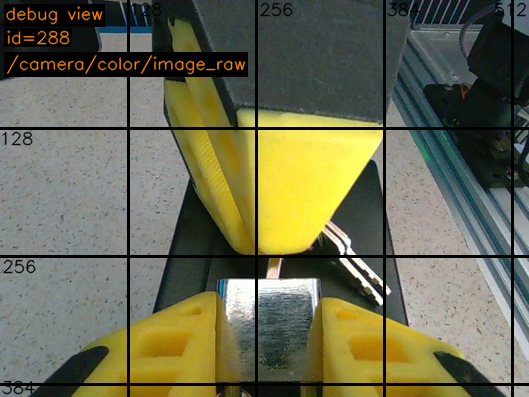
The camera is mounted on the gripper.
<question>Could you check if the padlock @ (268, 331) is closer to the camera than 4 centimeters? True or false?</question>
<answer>false</answer>
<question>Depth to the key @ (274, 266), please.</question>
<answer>approx. 9.5 centimeters</answer>
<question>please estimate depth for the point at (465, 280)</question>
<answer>approx. 30.8 centimeters</answer>
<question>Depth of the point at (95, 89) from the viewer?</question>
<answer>approx. 46.2 centimeters</answer>
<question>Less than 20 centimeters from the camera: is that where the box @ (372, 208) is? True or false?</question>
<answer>true</answer>
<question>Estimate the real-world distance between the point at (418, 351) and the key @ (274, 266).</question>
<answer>approx. 4.3 centimeters</answer>
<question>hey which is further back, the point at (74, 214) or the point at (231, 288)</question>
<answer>the point at (74, 214)</answer>
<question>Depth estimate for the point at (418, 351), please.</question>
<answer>approx. 6.3 centimeters</answer>
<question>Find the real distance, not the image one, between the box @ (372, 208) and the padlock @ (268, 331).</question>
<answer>approx. 6.8 centimeters</answer>
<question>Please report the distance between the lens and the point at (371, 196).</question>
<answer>approx. 13.1 centimeters</answer>
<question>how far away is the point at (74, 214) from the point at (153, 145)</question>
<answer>approx. 12.2 centimeters</answer>
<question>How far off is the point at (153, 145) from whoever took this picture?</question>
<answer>approx. 39.9 centimeters</answer>
